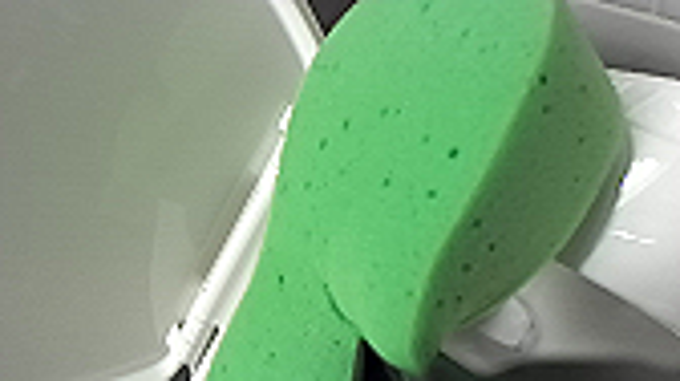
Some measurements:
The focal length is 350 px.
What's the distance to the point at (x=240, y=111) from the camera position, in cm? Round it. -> 23 centimeters.
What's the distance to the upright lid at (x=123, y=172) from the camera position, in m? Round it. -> 0.21 meters.
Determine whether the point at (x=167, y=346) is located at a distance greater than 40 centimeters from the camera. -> No.
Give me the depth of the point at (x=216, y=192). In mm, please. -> 240 millimeters.
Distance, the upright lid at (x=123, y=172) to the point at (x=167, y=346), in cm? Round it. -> 15 centimeters.
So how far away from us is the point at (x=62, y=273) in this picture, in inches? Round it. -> 8 inches.
